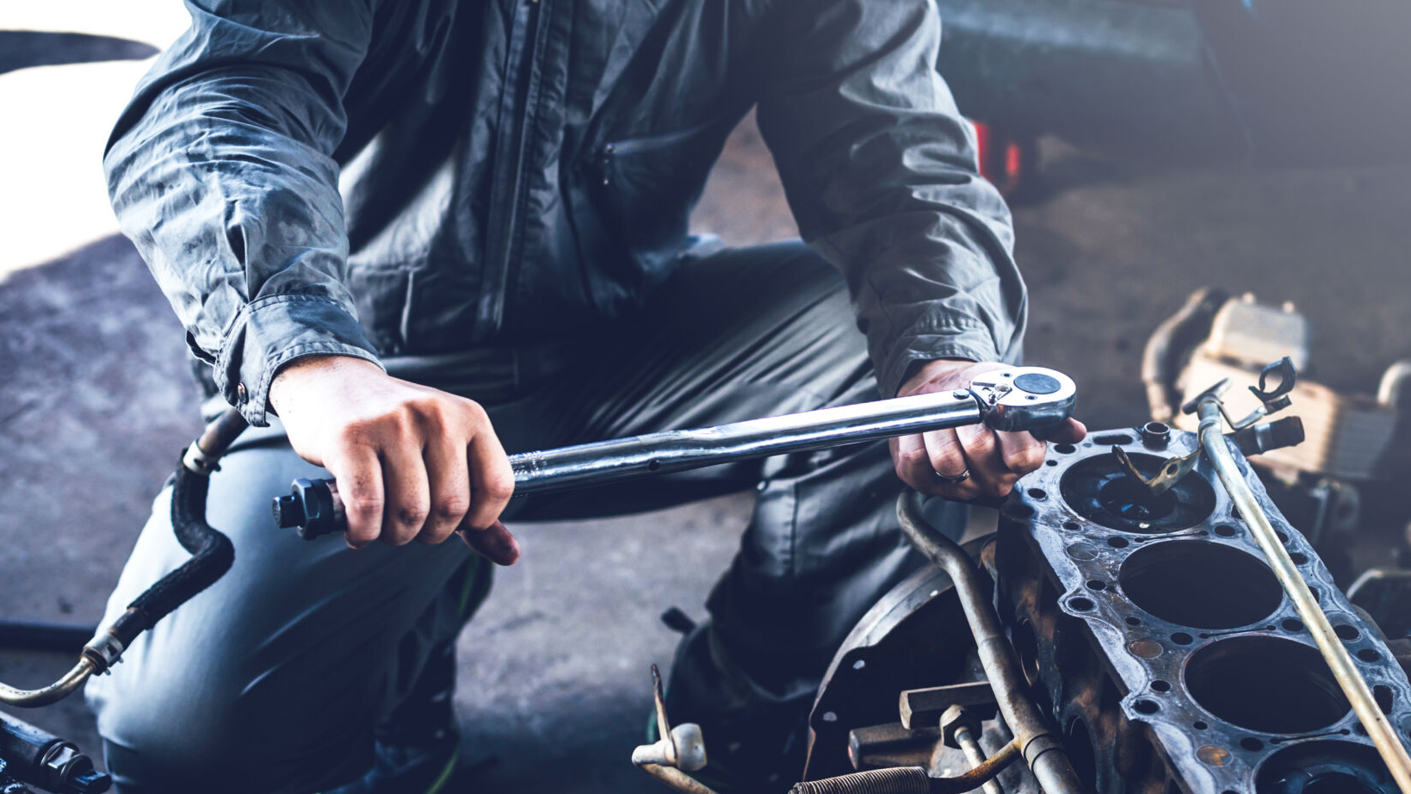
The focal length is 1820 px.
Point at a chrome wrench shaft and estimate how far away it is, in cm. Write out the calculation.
Pixel: (747, 438)
Edge pixels: (272, 514), (1071, 390)
Apparent span = sqrt((1071 - 272)^2 + (514 - 390)^2) = 809 px
Actual span: about 54.7 cm
Depth = focal length * actual span / apparent span = 1820 * 54.7 / 809 = 123.1 cm
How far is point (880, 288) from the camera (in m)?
1.506
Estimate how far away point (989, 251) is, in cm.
155.1
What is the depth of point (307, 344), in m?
1.178
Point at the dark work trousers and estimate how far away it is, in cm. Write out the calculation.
Pixel: (384, 609)
Edge pixels: (102, 733), (866, 375)
Apparent span = sqrt((866 - 102)^2 + (733 - 375)^2) = 844 px
Actual span: about 71.9 cm
Depth = focal length * actual span / apparent span = 1820 * 71.9 / 844 = 155.0 cm
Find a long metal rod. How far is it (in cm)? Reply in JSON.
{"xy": [1353, 681], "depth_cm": 109.5}
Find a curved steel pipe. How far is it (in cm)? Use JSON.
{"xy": [1024, 716], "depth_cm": 118.8}
